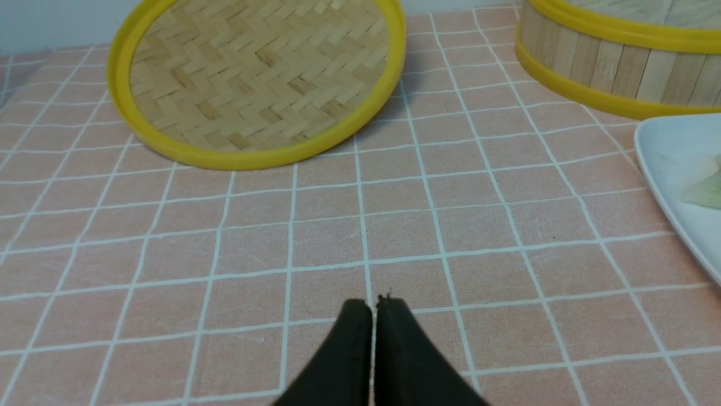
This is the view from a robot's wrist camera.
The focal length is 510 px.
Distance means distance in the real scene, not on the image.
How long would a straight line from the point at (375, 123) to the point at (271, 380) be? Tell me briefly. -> I'd say 9.4 in.
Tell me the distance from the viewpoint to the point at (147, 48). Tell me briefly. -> Maybe 17.8 in.
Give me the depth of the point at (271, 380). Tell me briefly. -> The point at (271, 380) sits about 10.2 in away.
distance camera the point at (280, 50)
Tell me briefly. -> 18.5 in or so.
